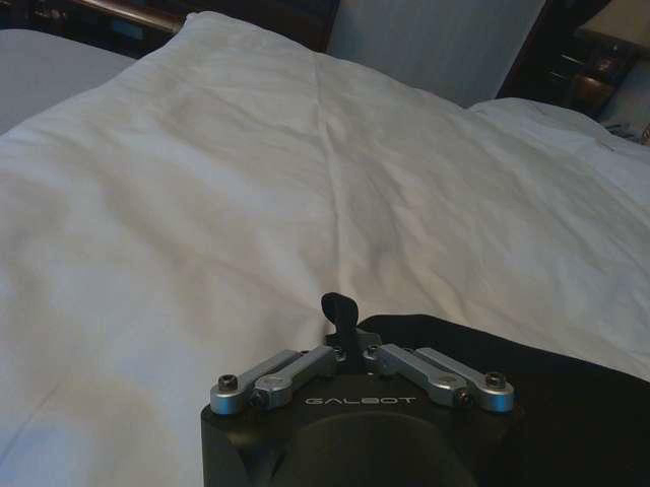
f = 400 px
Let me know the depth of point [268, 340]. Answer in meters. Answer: 0.218 m
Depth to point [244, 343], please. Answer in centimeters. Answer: 21.1 cm
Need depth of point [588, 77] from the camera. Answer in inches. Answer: 83.3 in
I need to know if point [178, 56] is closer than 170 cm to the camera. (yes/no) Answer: Yes
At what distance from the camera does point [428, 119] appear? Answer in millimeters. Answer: 880 mm
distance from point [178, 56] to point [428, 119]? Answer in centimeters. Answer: 52.1 cm
